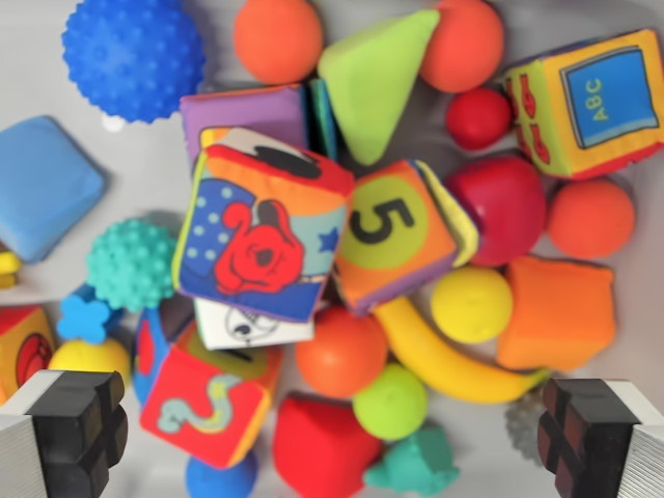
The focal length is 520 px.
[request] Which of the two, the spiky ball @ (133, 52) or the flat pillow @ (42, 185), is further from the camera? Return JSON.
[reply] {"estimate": "flat pillow"}
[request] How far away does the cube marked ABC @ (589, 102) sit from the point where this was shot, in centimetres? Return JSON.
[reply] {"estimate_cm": 34.5}
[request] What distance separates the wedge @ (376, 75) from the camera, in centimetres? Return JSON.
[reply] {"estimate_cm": 31.4}
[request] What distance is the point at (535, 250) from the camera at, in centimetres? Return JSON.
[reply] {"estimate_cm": 44.1}
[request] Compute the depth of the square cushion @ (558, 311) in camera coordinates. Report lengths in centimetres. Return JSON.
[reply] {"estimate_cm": 41.9}
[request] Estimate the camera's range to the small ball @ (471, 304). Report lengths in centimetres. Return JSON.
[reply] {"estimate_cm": 39.1}
